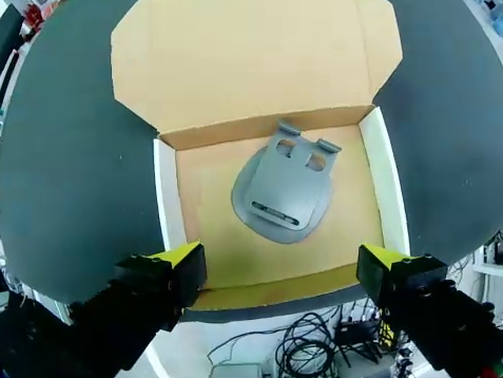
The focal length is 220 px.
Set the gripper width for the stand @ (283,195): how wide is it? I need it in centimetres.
Maybe 8.1 cm.
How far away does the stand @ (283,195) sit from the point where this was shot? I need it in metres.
Looks like 0.177 m.
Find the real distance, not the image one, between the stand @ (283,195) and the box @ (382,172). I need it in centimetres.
That's roughly 9.0 cm.
